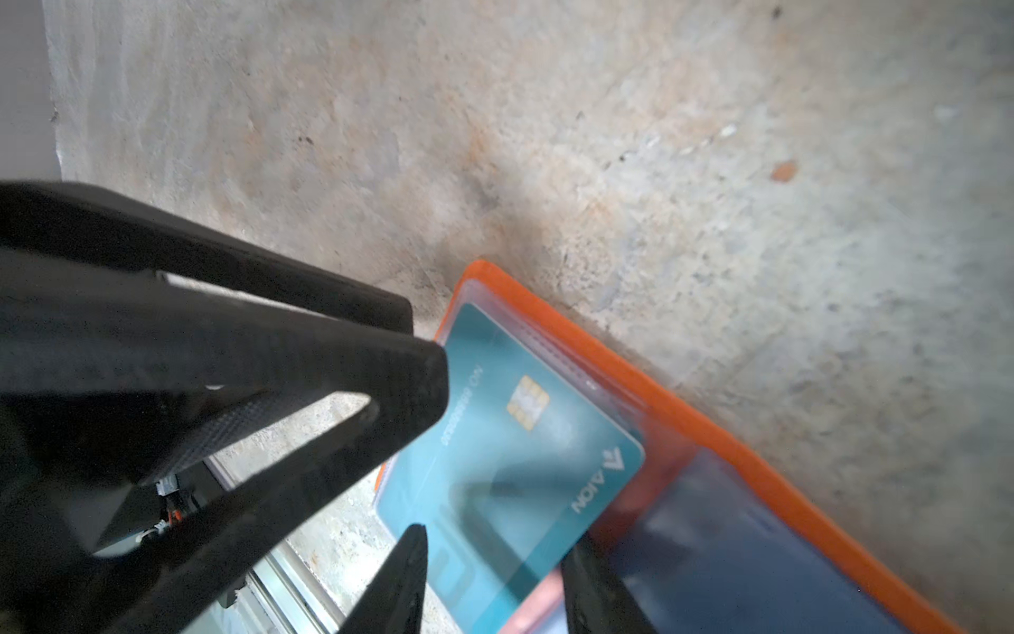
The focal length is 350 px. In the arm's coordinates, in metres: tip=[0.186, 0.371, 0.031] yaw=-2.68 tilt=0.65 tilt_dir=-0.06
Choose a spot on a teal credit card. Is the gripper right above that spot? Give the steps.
Teal credit card: pixel (508, 478)
Where the gripper would land: (489, 541)
Error right in the picture ≈ 0.006 m
Error up in the picture ≈ 0.018 m
Picture right, in the arm's axes = (cos(yaw), sin(yaw)) = (cos(-2.68), sin(-2.68)) = (-0.895, -0.445)
Picture up, in the arm's axes = (-sin(yaw), cos(yaw)) = (0.445, -0.895)
Move = error right × picture right + error up × picture up = 0.006 × (-0.895, -0.445) + 0.018 × (0.445, -0.895) = (0.003, -0.019) m
New position = tip + move = (0.186, 0.371) + (0.003, -0.019) = (0.189, 0.352) m
Distance to move = √(0.003² + (-0.019)²) = 0.019 m
Lined up (within 0.02 m)? 0.019 < 0.02, so yes
